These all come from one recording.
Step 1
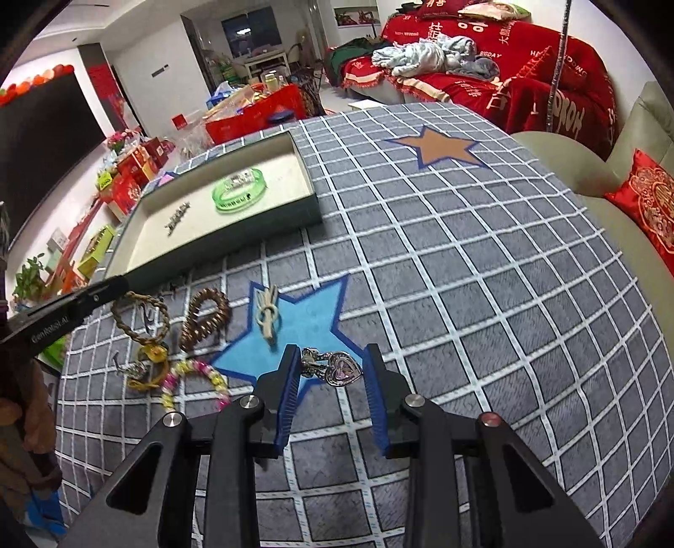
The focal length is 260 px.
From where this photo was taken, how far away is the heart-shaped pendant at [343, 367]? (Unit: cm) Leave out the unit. 12.7
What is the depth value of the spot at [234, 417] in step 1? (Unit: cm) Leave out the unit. 6.5
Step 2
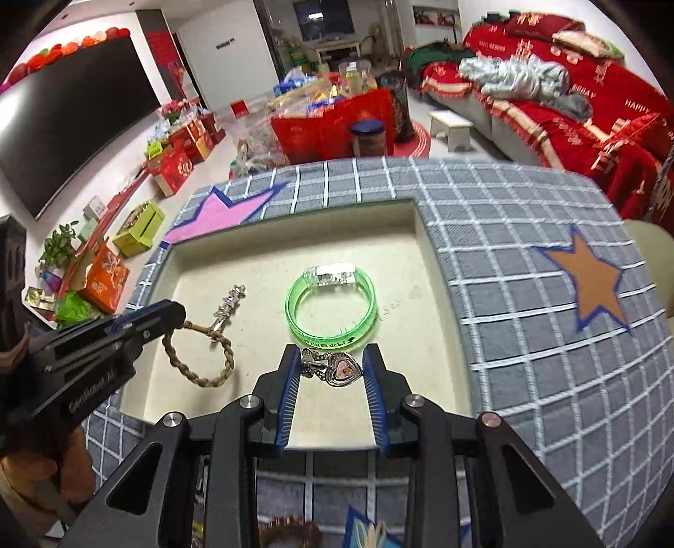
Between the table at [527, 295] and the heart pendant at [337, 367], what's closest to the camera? heart pendant
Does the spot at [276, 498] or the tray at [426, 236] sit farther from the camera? tray at [426, 236]
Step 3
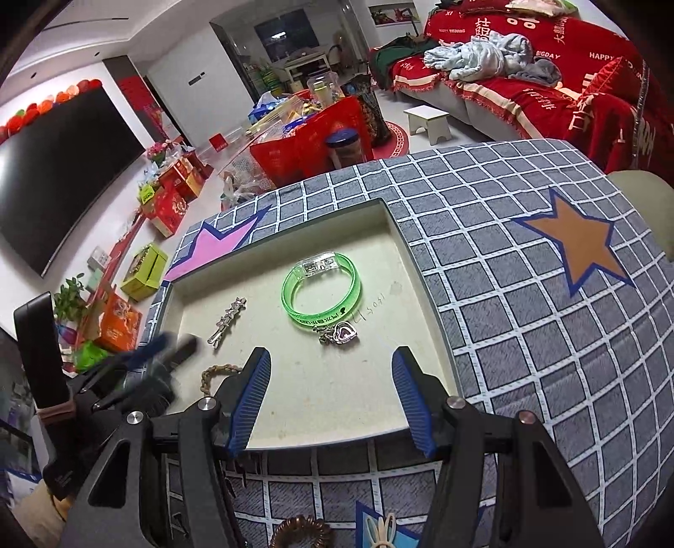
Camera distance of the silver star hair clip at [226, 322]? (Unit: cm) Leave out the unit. 26.4
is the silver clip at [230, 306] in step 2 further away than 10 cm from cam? yes
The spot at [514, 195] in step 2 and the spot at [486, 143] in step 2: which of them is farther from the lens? spot at [486, 143] in step 2
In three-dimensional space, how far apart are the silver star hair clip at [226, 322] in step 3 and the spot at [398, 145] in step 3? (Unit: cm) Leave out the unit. 81.5
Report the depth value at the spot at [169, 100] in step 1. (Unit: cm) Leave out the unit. 297.7
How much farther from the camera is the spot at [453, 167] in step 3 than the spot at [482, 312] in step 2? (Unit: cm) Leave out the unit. 11.0
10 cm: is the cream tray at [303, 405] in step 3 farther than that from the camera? yes
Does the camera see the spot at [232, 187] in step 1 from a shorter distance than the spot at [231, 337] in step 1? no
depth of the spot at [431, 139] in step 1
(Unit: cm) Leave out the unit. 33.3
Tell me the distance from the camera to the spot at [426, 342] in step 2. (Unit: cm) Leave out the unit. 18.8
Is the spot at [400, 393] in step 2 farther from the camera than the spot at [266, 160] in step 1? no
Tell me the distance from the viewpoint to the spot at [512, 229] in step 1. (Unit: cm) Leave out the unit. 21.0
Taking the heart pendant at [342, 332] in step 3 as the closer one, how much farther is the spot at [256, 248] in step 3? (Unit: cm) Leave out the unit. 7.2
